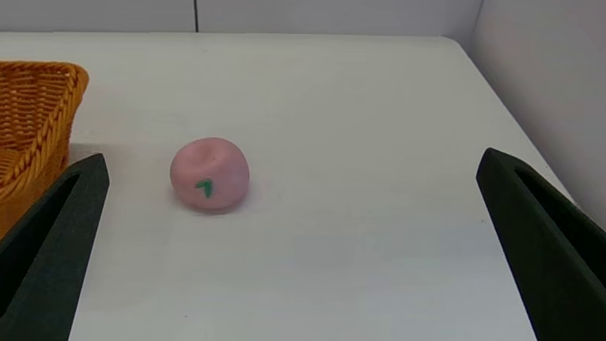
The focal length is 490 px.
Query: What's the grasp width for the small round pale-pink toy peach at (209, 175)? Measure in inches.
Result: around 2.3 inches
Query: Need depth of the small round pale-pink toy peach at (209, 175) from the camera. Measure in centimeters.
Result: around 35.1 centimeters
